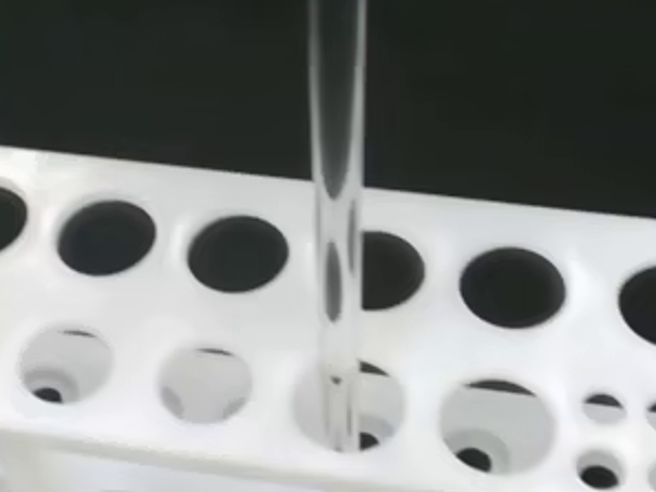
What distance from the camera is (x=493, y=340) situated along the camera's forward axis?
0.883ft

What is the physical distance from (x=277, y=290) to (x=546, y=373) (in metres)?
0.056

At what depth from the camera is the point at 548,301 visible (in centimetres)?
37.5

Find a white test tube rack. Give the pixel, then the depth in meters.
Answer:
(246, 448), 0.253 meters

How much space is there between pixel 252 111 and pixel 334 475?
19.2 centimetres

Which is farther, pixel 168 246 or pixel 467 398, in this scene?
pixel 467 398

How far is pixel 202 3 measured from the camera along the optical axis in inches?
17.62

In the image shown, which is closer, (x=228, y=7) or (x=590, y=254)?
(x=590, y=254)

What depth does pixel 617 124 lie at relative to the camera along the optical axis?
417 millimetres

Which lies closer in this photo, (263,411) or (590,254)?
(263,411)

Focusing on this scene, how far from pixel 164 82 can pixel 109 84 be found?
1.8 cm

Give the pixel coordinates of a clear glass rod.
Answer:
(334,140)

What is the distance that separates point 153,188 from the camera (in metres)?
0.291

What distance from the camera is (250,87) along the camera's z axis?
426 millimetres

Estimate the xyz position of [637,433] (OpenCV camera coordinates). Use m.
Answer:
(0.058, 0.035, 0.258)

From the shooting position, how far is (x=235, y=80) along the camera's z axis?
42.8cm

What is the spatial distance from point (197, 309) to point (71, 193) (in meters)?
0.042

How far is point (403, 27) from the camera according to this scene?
0.441 m

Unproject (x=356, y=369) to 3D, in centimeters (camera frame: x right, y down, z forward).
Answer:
(0.6, 2.4, 26.4)
